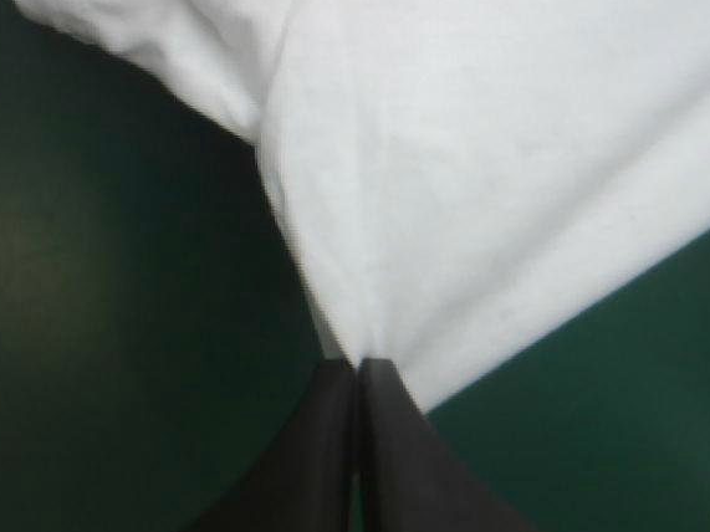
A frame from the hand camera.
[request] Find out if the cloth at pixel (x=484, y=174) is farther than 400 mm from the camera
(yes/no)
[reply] no
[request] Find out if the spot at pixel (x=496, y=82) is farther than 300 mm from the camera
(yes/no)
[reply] no
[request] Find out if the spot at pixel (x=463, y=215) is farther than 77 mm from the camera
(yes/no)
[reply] yes
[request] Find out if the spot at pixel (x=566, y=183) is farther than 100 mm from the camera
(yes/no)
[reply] yes
